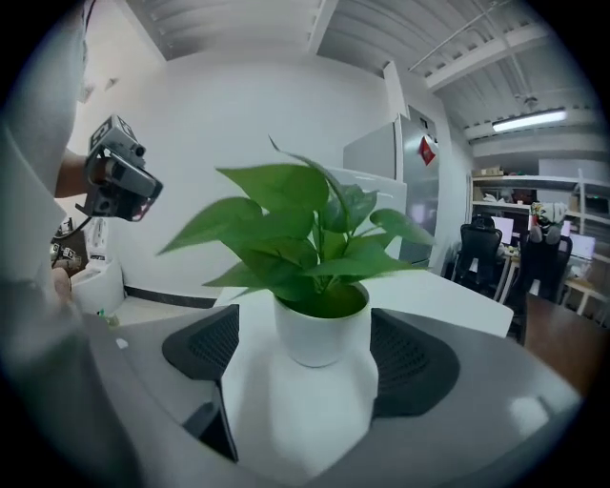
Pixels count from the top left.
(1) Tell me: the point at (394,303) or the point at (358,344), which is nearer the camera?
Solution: The point at (358,344).
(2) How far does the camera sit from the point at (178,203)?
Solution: 95.1 cm.
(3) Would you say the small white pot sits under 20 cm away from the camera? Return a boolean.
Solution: True
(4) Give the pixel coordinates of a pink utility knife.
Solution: I can't tell, because I don't see any pink utility knife.
